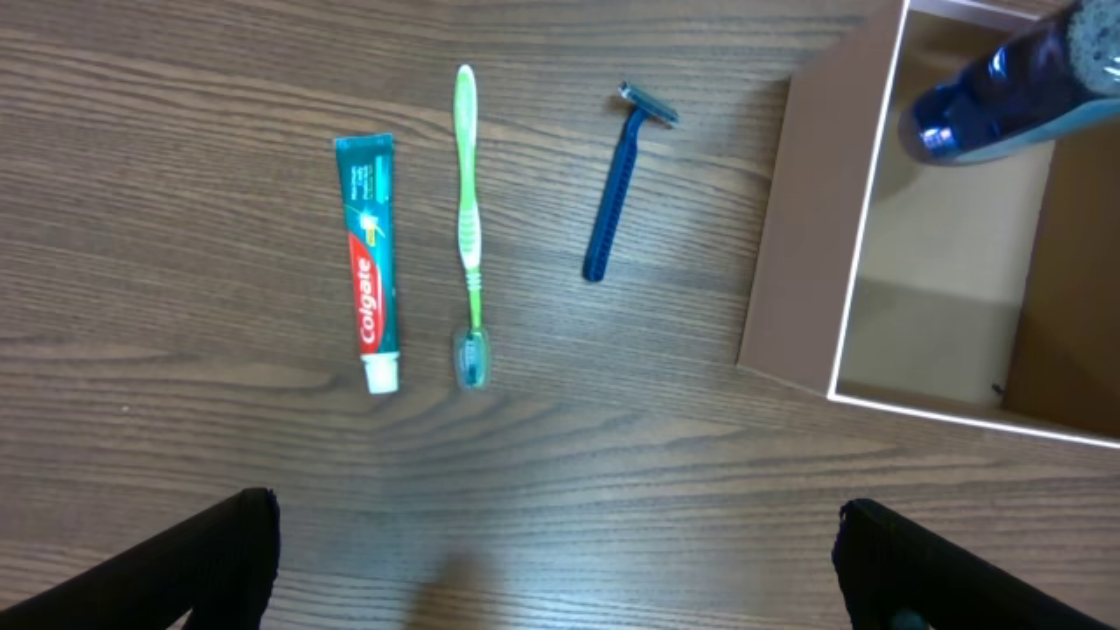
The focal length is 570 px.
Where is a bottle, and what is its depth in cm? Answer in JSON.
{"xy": [1036, 90], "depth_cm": 23.5}
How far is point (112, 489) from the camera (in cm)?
32.4
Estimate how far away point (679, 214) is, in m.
0.348
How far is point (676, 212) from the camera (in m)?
0.348
